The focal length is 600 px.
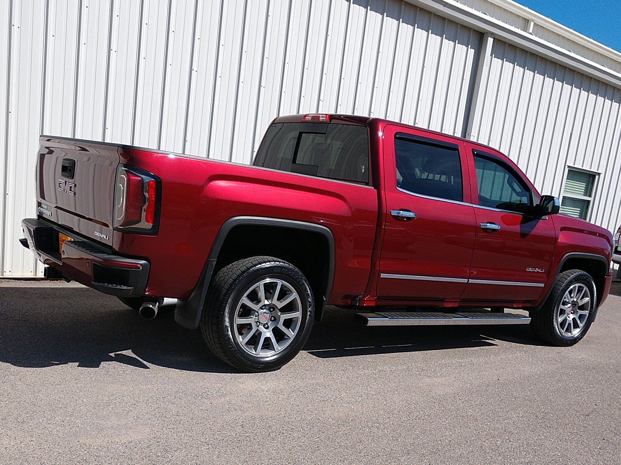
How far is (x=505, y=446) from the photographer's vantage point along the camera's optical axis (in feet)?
11.6

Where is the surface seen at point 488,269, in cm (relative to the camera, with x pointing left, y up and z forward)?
(-161, -34, 540)

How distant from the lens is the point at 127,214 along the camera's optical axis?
3626mm

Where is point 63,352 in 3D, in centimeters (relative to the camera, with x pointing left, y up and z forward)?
(177, -86, 428)

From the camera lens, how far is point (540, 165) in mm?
11300

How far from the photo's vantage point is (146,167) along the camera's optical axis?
3604 millimetres

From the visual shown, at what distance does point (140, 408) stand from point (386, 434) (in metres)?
1.44

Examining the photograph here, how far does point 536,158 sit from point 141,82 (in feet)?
25.0

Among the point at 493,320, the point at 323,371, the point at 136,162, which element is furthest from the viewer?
the point at 493,320

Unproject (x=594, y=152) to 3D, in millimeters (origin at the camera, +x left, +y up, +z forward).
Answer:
(-5812, 1641, 12233)

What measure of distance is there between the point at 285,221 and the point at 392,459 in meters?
1.73

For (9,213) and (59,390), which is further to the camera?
(9,213)

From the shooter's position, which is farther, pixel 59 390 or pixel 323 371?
pixel 323 371

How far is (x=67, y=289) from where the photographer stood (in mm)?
6332

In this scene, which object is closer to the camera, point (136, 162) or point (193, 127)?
point (136, 162)

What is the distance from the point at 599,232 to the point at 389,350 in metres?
2.84

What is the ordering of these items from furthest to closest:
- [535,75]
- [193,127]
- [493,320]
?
[535,75], [193,127], [493,320]

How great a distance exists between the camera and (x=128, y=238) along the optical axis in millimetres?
3670

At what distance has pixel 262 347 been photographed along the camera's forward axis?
434 centimetres

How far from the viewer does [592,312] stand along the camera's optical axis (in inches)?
251

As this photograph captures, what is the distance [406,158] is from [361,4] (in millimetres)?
4119

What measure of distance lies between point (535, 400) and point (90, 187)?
3488mm

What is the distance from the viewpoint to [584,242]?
6153 millimetres
